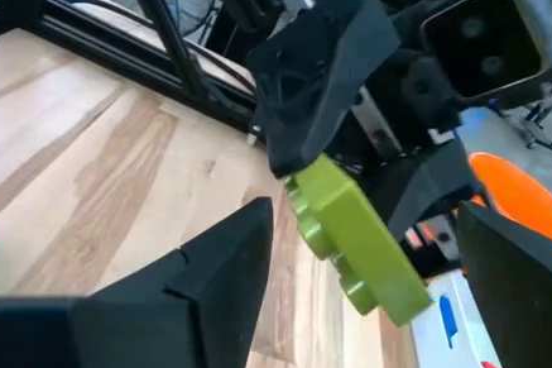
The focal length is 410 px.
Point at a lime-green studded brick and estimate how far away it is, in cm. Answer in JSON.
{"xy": [348, 238], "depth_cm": 8.7}
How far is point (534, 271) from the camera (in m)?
0.07
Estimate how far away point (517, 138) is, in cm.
457.4
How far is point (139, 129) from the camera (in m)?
0.46
